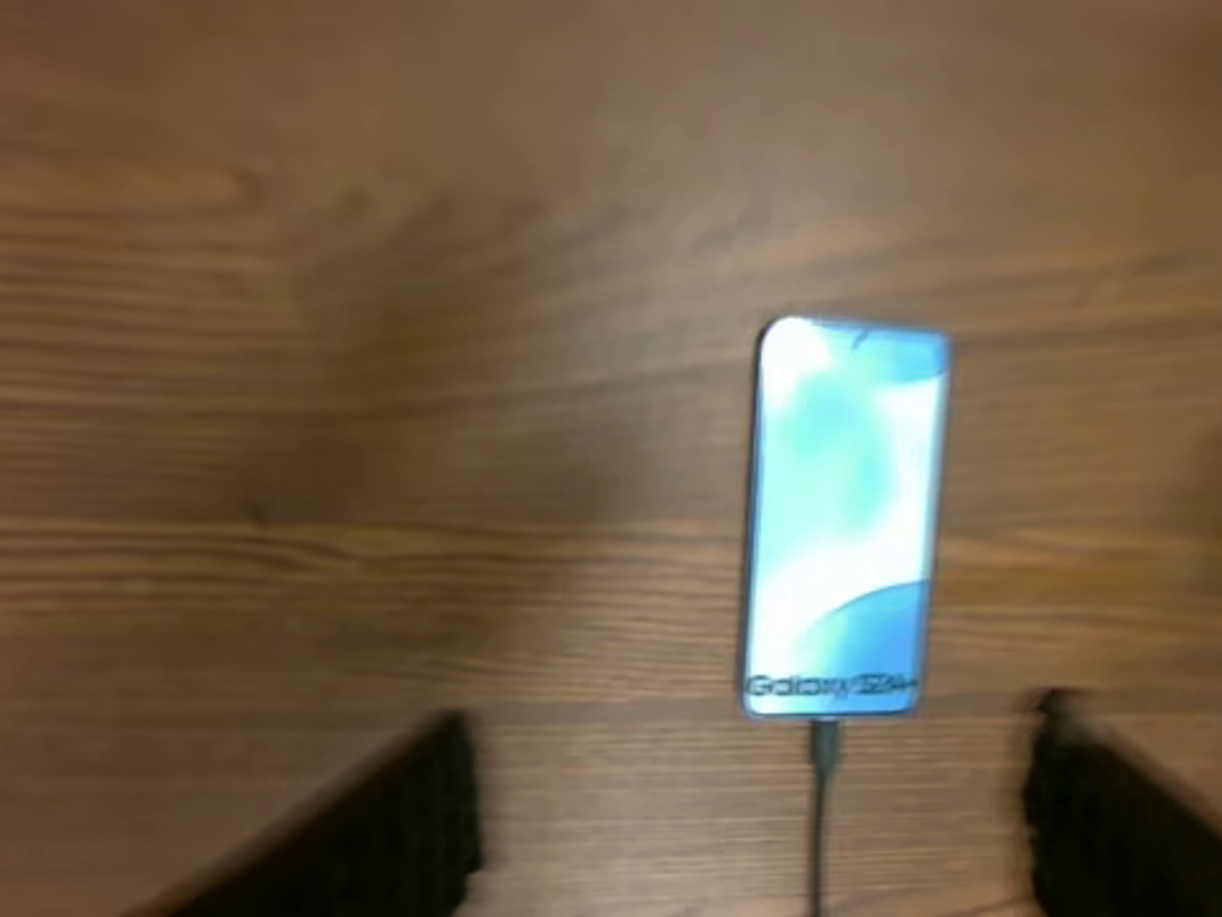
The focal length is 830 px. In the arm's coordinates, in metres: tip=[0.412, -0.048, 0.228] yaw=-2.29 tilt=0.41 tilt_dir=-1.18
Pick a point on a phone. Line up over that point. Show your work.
Phone: pixel (854, 378)
Spot straight below the gripper: (610, 495)
Error right in the picture ≈ 0.094 m
Error up in the picture ≈ 0.046 m
Picture right, in the arm's axes = (cos(yaw), sin(yaw)) = (cos(-2.29), sin(-2.29)) = (-0.659, -0.752)
Picture up, in the arm's axes = (-sin(yaw), cos(yaw)) = (0.752, -0.659)
Move = error right · picture right + error up · picture up = 0.094 · (-0.659, -0.752) + 0.046 · (0.752, -0.659) = (-0.027, -0.101) m
Target = tip + move = (0.412, -0.048) + (-0.027, -0.101) = (0.385, -0.149) m
Distance to move = √((-0.027)² + (-0.101)²) = 0.105 m
Already lined up (within 0.02 m)? 0.105 ≥ 0.02, so no
